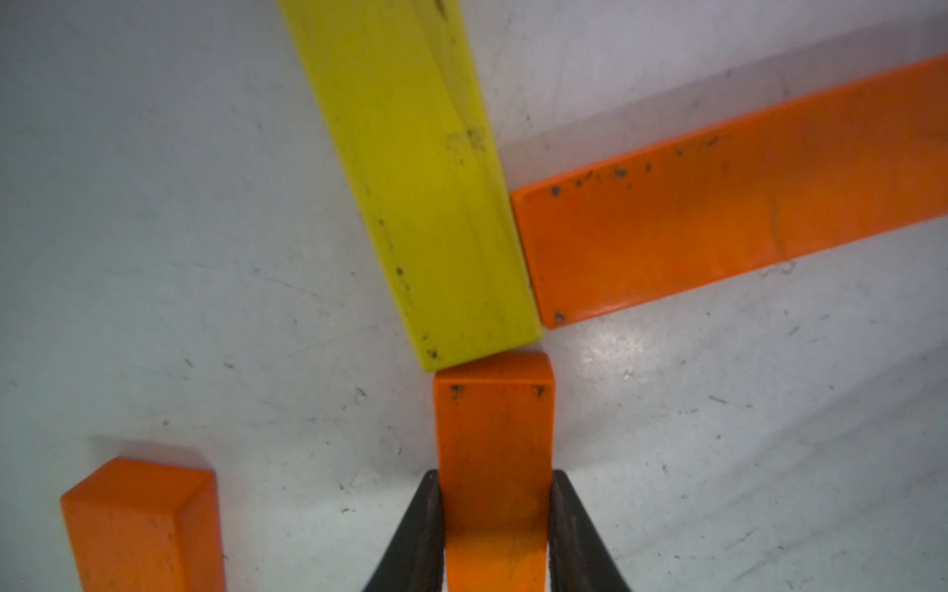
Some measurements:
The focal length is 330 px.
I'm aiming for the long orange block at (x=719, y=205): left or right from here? My answer: right.
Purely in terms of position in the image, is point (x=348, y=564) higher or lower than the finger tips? Point (x=348, y=564) is lower in the image.
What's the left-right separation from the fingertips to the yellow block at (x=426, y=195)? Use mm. It comes to 12 mm left.
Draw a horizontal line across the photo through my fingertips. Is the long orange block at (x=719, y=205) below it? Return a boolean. False.
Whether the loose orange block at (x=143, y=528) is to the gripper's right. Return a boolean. false
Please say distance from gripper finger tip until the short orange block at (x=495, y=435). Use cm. Distance is 2.6 cm.
